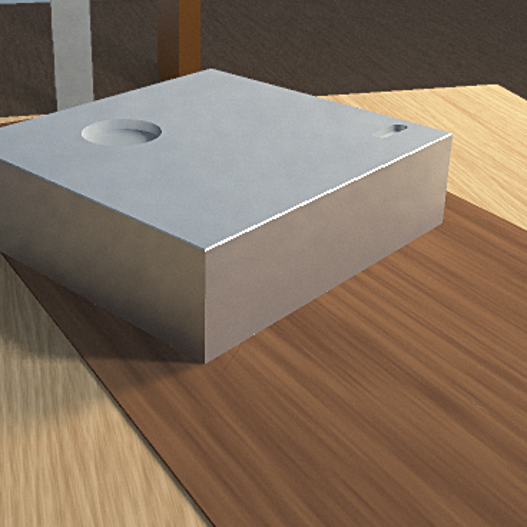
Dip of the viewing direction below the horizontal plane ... 28 degrees
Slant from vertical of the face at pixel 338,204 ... 0 degrees
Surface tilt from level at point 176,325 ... 90 degrees
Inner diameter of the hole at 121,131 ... 4 centimetres
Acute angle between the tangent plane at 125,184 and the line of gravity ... 90 degrees
